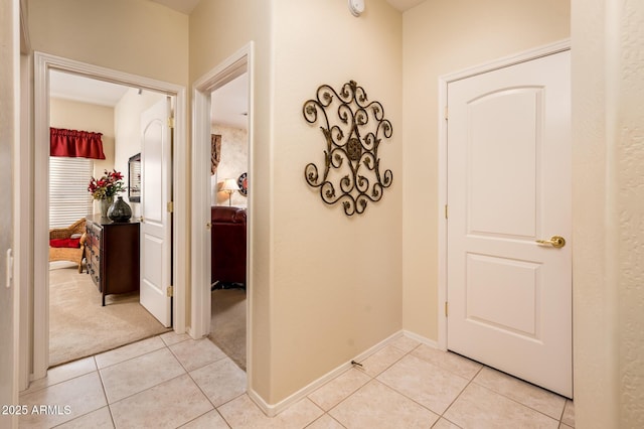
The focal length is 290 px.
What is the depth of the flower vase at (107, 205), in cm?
368.0
